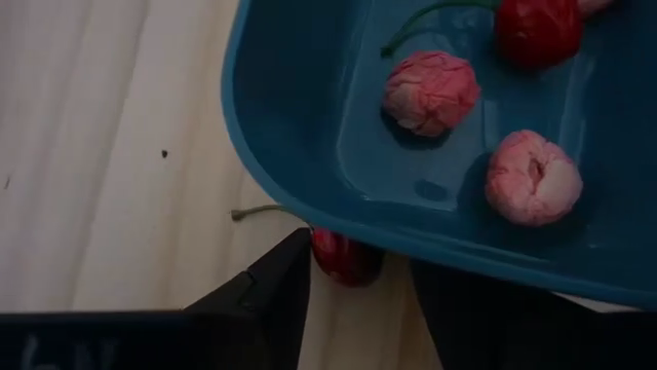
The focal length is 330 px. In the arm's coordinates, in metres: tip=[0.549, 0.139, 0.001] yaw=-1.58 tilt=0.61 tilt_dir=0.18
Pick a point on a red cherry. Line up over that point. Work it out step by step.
Red cherry: at (540, 29)
Where the gripper would land: (361, 246)
Error right in the picture ≈ 0.055 m
Error up in the picture ≈ 0.062 m
Picture right, in the arm's axes = (cos(yaw), sin(yaw)) = (cos(-1.58), sin(-1.58)) = (-0.009, -1.000)
Picture up, in the arm's axes = (-sin(yaw), cos(yaw)) = (1.000, -0.009)
Move = error right × picture right + error up × picture up = 0.055 × (-0.009, -1.000) + 0.062 × (1.000, -0.009) = (0.062, -0.056) m
Goal = tip + move = (0.549, 0.139) + (0.062, -0.056) = (0.611, 0.083) m
Distance to move = √(0.062² + (-0.056)²) = 0.084 m
Lined up to begin with (within 0.02 m)? 0.084 ≥ 0.02, so no
